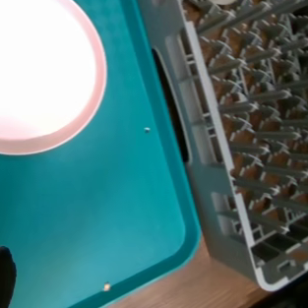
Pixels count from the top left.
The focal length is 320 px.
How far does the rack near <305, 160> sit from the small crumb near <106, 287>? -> approximately 33.1 centimetres
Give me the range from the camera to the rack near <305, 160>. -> approximately 46.6 centimetres
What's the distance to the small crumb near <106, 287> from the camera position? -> approximately 40.5 centimetres
